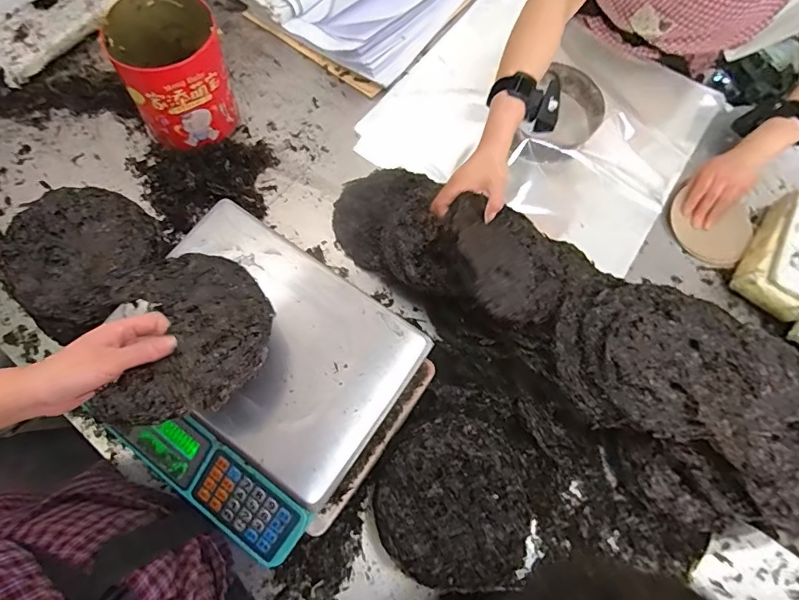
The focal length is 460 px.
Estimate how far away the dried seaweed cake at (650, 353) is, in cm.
59.1
